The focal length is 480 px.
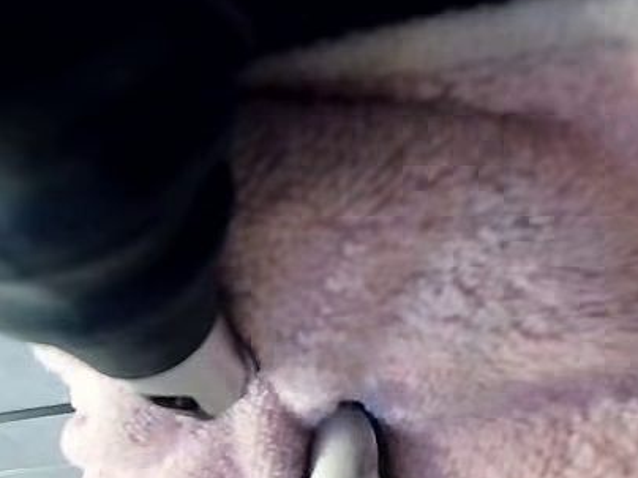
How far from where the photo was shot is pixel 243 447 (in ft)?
0.353

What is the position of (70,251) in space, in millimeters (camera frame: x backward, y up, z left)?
(-73, -2, 39)

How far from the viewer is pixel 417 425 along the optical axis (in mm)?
99

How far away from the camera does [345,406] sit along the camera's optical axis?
0.101 metres

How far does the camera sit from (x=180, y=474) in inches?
4.59

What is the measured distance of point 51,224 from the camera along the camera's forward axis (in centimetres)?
6.7

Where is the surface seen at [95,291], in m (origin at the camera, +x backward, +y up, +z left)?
(-0.081, -0.009, 0.039)

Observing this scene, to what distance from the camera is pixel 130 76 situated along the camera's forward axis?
56 mm

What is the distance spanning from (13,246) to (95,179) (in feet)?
0.056

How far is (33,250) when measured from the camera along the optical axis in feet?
0.226

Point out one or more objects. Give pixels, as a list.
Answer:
- towel (555, 275)

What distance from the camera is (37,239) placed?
0.067 metres
